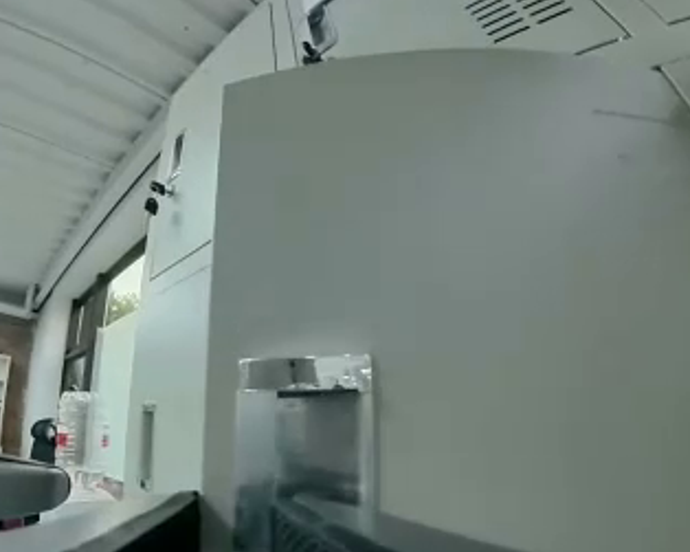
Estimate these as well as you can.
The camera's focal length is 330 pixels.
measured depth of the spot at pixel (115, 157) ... 1.78m
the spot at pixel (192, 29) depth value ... 1.28m
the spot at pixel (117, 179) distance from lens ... 1.75m
